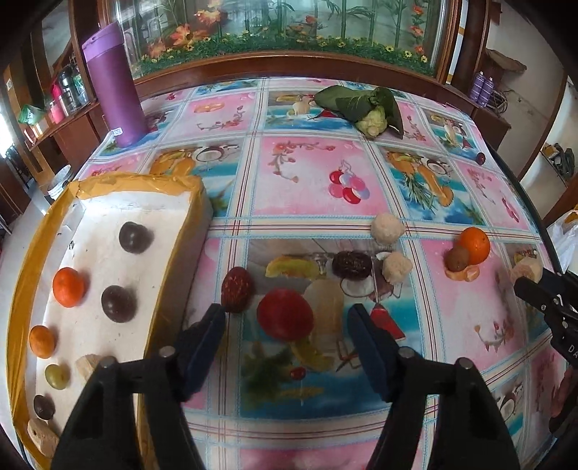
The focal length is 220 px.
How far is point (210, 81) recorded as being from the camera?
0.83m

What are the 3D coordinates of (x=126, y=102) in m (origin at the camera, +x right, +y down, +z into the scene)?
(-0.239, -0.221, 0.213)

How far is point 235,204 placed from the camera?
18.7 centimetres

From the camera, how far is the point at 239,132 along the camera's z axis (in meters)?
0.25

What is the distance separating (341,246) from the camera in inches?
6.48

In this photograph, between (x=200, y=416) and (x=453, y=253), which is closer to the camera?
(x=200, y=416)

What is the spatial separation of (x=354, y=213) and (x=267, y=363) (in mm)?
136

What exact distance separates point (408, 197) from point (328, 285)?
0.429 feet

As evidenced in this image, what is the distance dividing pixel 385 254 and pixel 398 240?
0.02 m

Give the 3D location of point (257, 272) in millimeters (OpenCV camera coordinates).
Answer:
(-19, 16, 153)

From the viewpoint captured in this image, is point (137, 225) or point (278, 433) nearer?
point (278, 433)

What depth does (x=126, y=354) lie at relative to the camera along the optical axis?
4.55 inches

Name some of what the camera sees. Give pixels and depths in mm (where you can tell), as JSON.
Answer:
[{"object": "leafy vegetable", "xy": [369, 109], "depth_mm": 226}, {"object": "dark red date", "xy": [237, 289], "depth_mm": 132}, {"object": "purple flask", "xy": [114, 83]}, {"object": "round red fruit", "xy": [285, 318], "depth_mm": 114}, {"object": "white foam tray", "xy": [108, 181], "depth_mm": 153}, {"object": "dark fruit", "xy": [351, 265], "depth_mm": 139}]

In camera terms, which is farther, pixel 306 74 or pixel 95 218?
pixel 306 74

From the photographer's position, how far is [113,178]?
0.499ft

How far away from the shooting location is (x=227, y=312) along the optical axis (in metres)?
0.14

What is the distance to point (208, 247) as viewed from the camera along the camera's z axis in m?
0.16

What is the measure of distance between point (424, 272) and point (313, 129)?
21.6cm
